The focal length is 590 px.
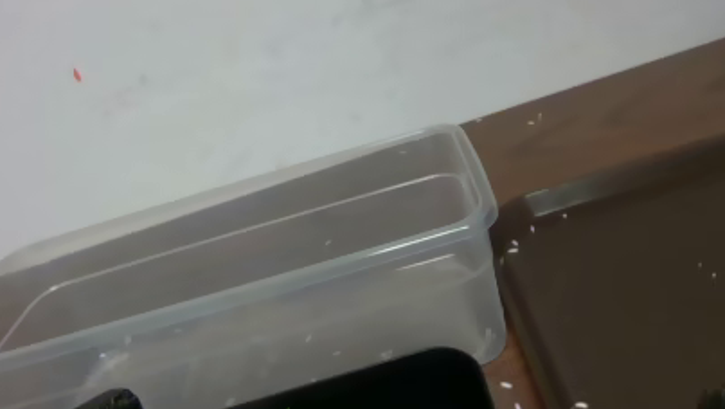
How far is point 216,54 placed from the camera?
57.0 cm

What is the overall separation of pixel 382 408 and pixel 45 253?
26.8 centimetres

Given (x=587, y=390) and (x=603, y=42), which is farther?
(x=603, y=42)

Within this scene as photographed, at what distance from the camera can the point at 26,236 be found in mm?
633

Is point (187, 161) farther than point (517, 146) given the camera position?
Yes

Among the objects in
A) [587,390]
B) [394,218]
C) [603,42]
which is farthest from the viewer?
[603,42]

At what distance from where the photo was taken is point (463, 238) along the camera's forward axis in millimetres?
269

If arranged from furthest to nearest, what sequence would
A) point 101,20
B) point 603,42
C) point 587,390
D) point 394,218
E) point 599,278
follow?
point 603,42 → point 101,20 → point 394,218 → point 599,278 → point 587,390

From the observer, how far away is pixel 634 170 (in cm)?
41.4

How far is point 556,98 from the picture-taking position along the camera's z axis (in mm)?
602

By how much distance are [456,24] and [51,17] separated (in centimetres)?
36.8

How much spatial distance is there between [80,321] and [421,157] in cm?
27.0

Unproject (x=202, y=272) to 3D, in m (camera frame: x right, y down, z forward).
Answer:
(-0.110, 0.048, 0.421)

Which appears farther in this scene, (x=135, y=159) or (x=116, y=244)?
(x=135, y=159)

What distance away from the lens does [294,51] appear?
575mm

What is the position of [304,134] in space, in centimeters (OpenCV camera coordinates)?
(-5.7, -7.2, 61.1)

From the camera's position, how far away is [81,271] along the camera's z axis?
0.424m

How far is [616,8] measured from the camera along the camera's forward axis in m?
0.581

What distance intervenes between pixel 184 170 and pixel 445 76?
0.928 feet

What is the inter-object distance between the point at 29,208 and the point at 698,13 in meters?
0.723

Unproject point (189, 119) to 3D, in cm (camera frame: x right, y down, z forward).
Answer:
(-16.7, -8.3, 59.4)

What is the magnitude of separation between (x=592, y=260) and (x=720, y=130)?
197mm

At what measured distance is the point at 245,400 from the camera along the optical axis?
1.047 ft
